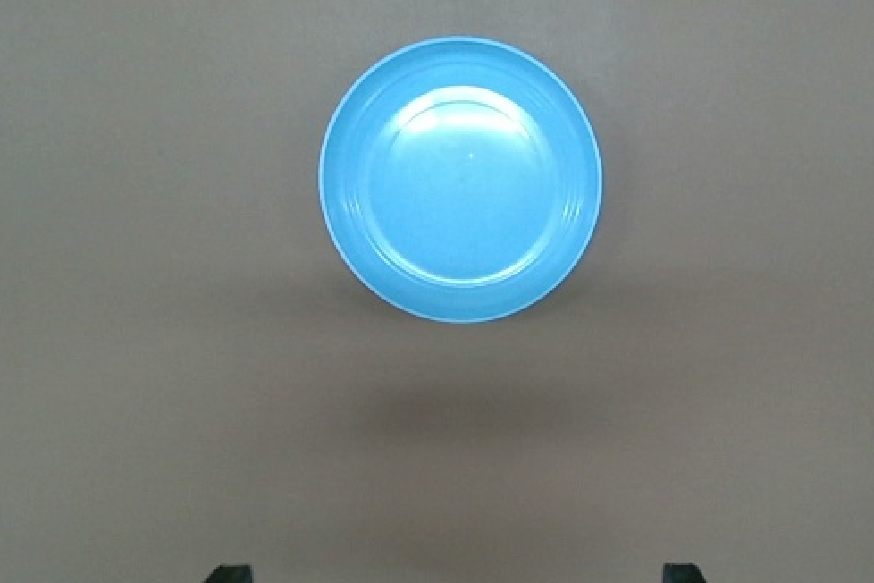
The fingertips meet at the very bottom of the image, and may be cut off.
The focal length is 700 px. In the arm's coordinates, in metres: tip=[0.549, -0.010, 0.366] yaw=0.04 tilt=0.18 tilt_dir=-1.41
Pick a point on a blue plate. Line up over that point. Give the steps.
Blue plate: at (462, 181)
Spot straight below the gripper: (478, 271)
Error right in the image ≈ -0.010 m
Error up in the image ≈ 0.066 m
Image right, in the arm's axes = (cos(yaw), sin(yaw)) = (cos(0.04), sin(0.04)) = (0.999, 0.040)
Image up, in the arm's axes = (-sin(yaw), cos(yaw)) = (-0.040, 0.999)
Move = error right * image right + error up * image up = -0.010 * (0.999, 0.040) + 0.066 * (-0.040, 0.999) = (-0.013, 0.066) m
Target = tip + move = (0.549, -0.010) + (-0.013, 0.066) = (0.536, 0.056) m
Distance to move = sqrt((-0.013)^2 + 0.066^2) = 0.067 m
Lined up already (within 0.02 m)? 0.067 >= 0.02, so no
